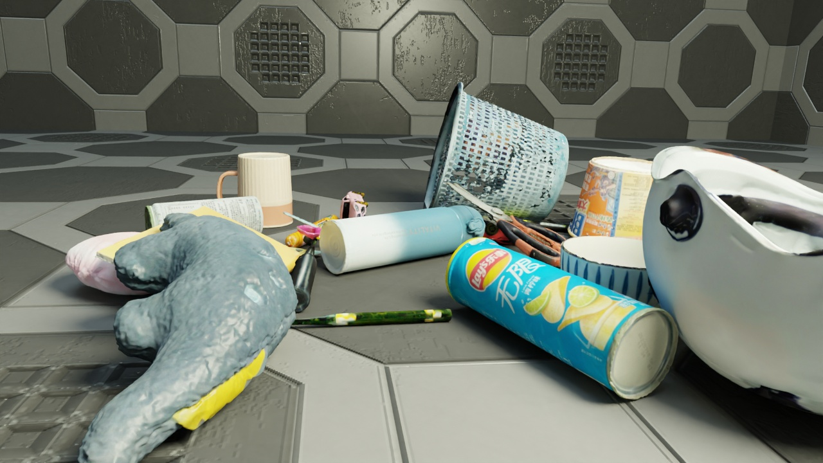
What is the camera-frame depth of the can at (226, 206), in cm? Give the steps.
Edges: (145, 210), (262, 214)
True size across the line of sight ≈ 16.0 cm
Size in pixels = √((262 - 145)² + (214 - 210)²) = 117 px
Focal length ≈ 590 px
Distance from the camera = focal length · true size / size in pixels = 590 · 16.0 / 117 = 80.7 cm
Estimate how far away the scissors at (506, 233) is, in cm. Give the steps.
Edges: (448, 184), (564, 241)
True size across the line of sight ≈ 17.6 cm
Size in pixels = √((564 - 448)² + (241 - 184)²) = 129 px
Distance from the camera = focal length · true size / size in pixels = 590 · 17.6 / 129 = 80.5 cm
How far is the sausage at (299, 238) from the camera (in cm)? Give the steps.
Edges: (285, 244), (338, 217)
True size across the line of sight ≈ 8.4 cm
Size in pixels = √((338 - 285)² + (244 - 217)²) = 59 px
Distance from the camera = focal length · true size / size in pixels = 590 · 8.4 / 59 = 84.0 cm
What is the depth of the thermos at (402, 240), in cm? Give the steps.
Edges: (319, 248), (485, 226)
True size across the line of sight ≈ 21.0 cm
Size in pixels = √((485 - 319)² + (248 - 226)²) = 167 px
Distance from the camera = focal length · true size / size in pixels = 590 · 21.0 / 167 = 74.2 cm
